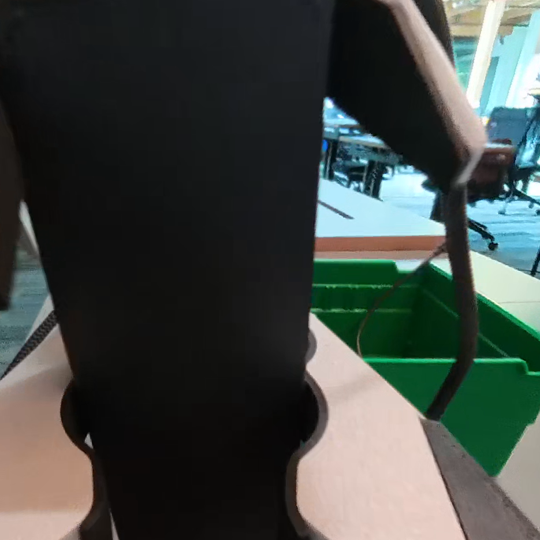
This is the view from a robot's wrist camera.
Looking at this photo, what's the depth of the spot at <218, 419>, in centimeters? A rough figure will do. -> 9
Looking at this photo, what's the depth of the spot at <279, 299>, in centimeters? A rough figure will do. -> 9
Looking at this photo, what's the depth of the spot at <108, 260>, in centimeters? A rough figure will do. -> 8
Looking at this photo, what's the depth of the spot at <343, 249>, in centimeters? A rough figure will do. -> 94
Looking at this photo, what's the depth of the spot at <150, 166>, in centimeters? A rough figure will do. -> 7
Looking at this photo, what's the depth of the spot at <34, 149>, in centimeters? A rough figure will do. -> 7
